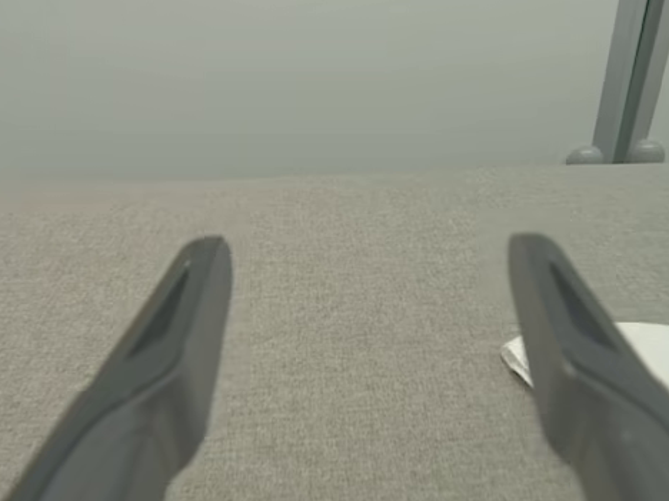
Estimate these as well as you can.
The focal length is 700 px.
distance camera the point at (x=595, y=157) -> about 745 millimetres
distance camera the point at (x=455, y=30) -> about 661 millimetres
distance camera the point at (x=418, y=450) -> about 242 millimetres
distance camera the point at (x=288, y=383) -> about 271 millimetres
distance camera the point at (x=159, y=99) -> about 694 millimetres
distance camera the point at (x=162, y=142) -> about 719 millimetres
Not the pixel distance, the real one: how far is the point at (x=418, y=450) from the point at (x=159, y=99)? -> about 539 millimetres
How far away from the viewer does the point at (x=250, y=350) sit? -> about 288 millimetres
